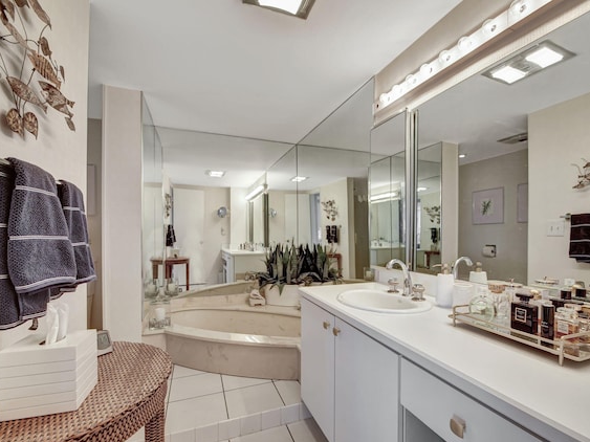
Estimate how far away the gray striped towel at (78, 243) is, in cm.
103.0
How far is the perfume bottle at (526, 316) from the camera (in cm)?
96.9
